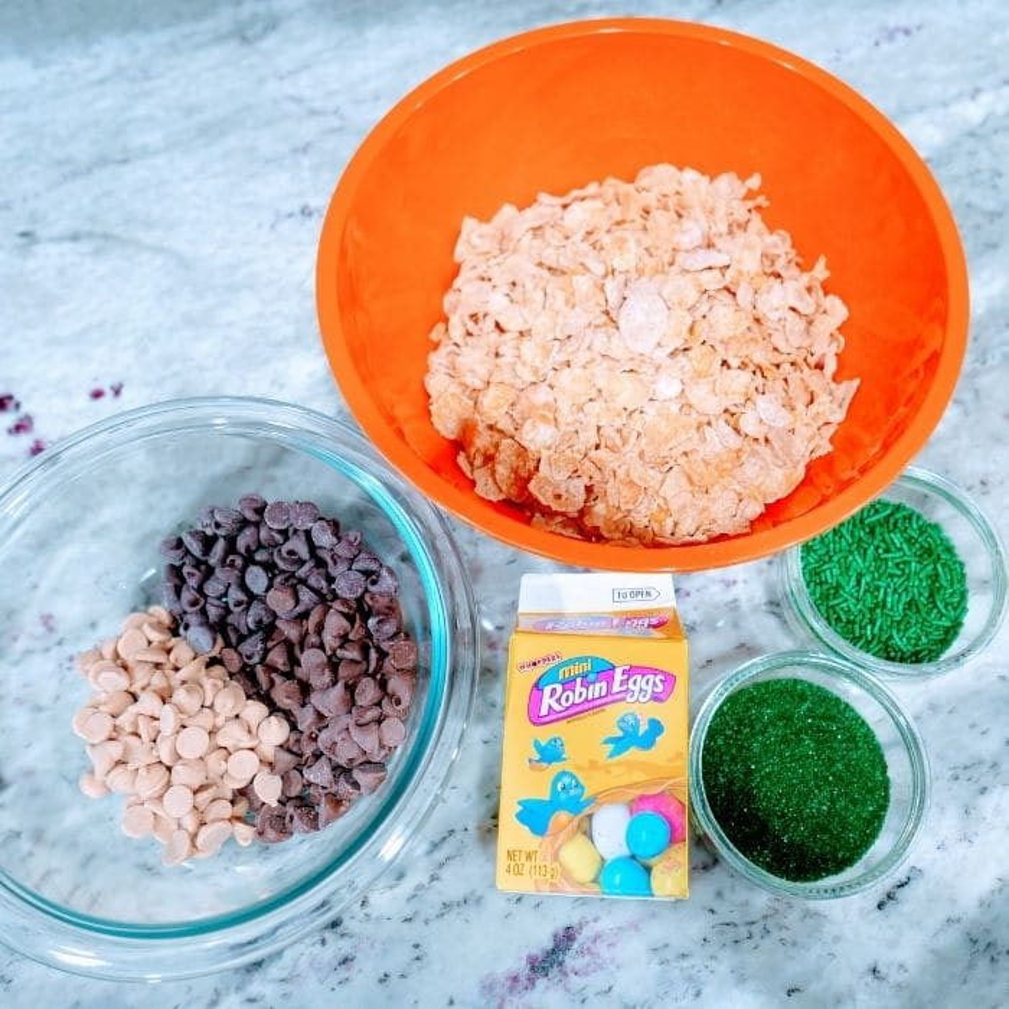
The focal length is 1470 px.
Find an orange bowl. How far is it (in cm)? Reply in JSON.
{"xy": [616, 134], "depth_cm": 61.3}
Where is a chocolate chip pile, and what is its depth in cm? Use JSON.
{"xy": [300, 647], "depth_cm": 58.8}
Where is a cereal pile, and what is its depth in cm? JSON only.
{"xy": [637, 359], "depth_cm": 59.1}
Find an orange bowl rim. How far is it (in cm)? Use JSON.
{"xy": [639, 554], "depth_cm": 52.5}
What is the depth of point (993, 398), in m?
0.641
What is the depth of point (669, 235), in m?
0.605
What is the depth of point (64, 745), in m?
0.611
